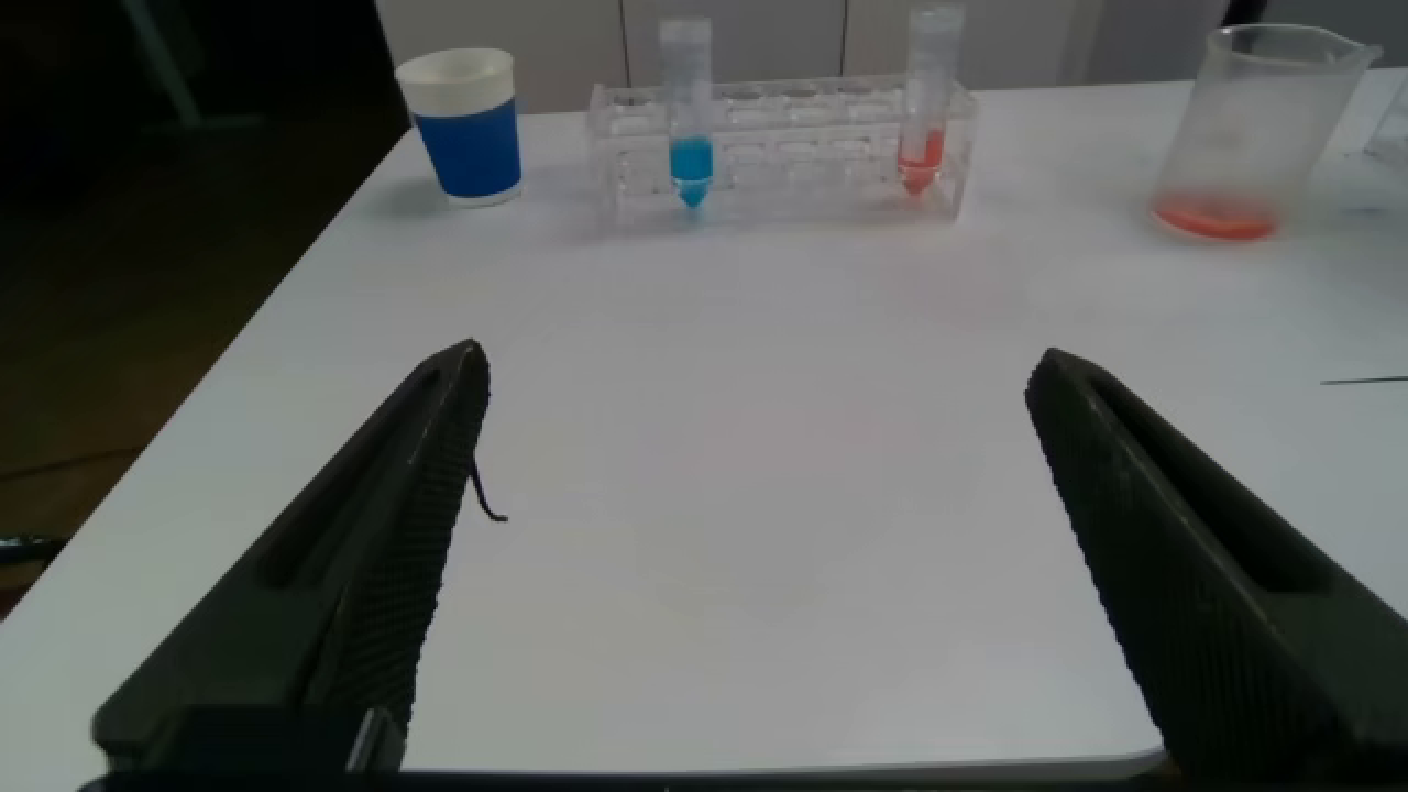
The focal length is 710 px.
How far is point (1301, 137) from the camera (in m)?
0.384
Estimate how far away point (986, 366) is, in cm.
35.1
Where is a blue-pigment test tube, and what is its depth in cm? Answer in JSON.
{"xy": [687, 34], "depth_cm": 41.4}
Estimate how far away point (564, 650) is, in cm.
24.6
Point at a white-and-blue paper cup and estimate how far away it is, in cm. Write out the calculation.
Pixel: (456, 80)
Endpoints: (453, 51), (465, 205)
Size in pixels = sqrt((465 - 453)^2 + (205 - 51)^2) = 154 px
Physical size ≈ 10.5 cm
Distance = focal length * physical size / size in pixels = 710 * 10.5 / 154 = 48.4 cm
